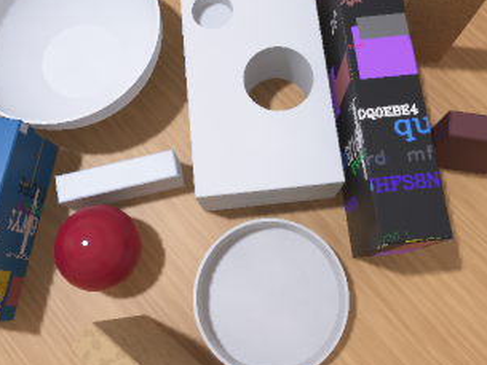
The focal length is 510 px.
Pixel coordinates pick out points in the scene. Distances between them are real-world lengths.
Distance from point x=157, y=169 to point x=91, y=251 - 5.2 centimetres
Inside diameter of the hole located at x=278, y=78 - 3.6 centimetres
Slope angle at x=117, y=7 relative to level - 37°
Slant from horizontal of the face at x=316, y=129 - 0°
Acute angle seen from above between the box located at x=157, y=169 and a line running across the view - 13°
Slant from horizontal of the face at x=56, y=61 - 0°
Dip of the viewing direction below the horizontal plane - 77°
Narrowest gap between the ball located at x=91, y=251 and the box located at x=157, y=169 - 0.5 centimetres
